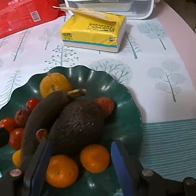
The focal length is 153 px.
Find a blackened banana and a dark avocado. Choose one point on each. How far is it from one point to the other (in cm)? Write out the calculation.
Blackened banana: pixel (42, 116), depth ≈ 19.0 cm
Dark avocado: pixel (77, 126), depth ≈ 18.0 cm
Difference in the image plane ≈ 4.6 cm
Depth difference = 19.0 - 18.0 = 1.0 cm
Distance = √(difference in the image plane² + depth difference²) = √(4.6² + 1.0²) = 4.7 cm
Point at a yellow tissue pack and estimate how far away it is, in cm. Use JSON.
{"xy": [92, 31], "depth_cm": 28.6}
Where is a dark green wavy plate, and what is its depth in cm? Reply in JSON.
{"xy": [132, 123], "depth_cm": 20.4}
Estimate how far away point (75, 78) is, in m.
0.27
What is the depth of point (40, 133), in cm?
18.2
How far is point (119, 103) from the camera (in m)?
0.23
